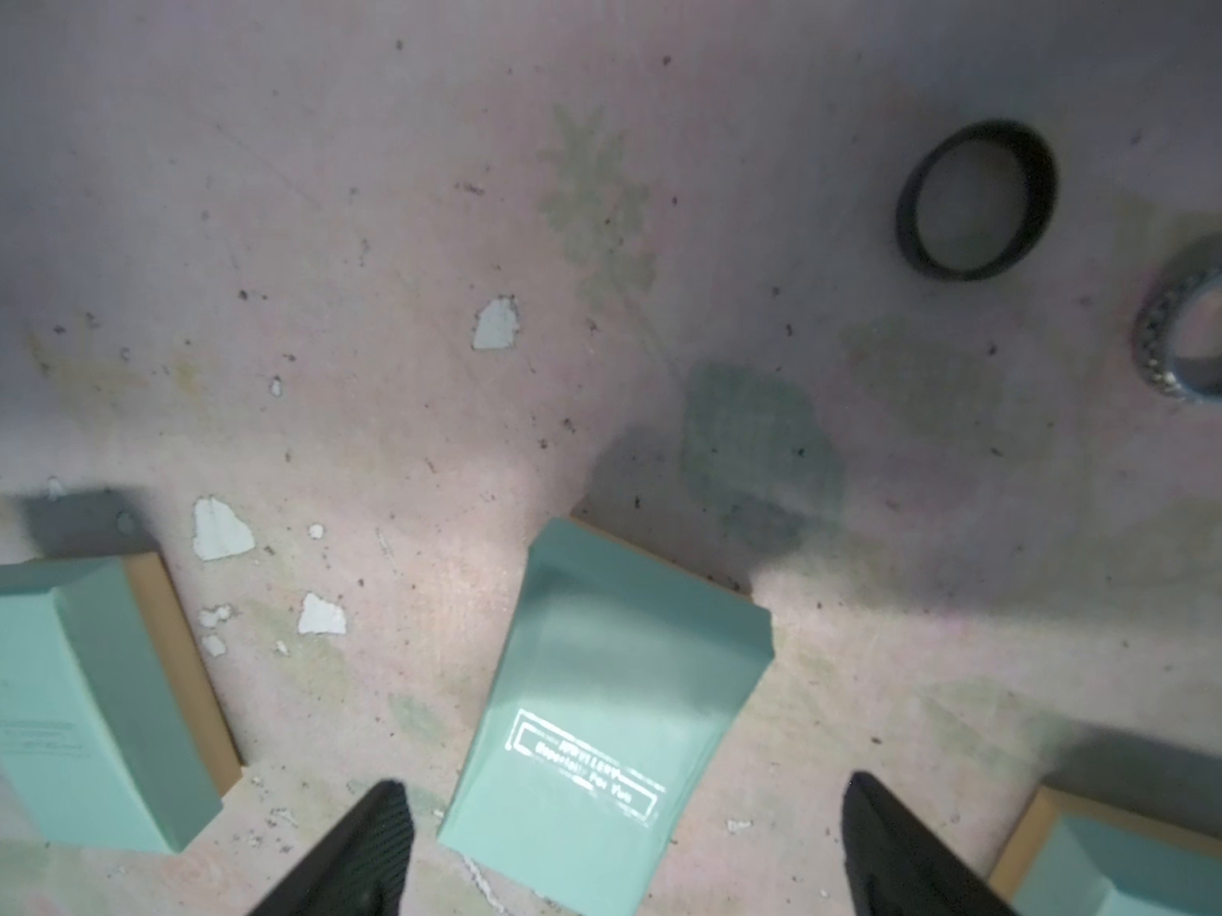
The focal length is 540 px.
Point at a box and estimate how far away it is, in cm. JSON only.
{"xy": [62, 642], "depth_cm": 13.3}
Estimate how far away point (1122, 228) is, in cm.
9.4
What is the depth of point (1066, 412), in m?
0.10
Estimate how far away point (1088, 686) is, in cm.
11.9
